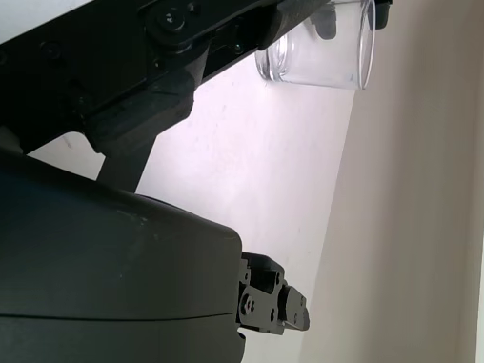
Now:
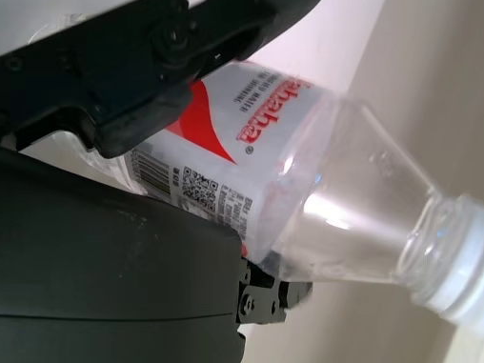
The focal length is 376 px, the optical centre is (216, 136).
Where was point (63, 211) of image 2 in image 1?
on the gripper
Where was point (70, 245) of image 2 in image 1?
on the gripper
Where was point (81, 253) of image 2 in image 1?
on the gripper
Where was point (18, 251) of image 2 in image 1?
on the gripper
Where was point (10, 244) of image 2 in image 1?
on the gripper
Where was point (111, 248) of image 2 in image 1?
on the gripper
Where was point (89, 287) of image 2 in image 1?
on the gripper
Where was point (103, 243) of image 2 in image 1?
on the gripper
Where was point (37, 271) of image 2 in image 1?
on the gripper
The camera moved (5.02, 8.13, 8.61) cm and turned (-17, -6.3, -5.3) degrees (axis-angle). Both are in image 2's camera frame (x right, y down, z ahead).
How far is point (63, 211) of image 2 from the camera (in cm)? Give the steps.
Same point in image 1: it moves with the camera, so can't triangulate
Estimated depth ≈ 5.8 cm
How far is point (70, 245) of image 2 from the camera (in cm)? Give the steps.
Same point in image 1: it moves with the camera, so can't triangulate
Estimated depth ≈ 5.9 cm
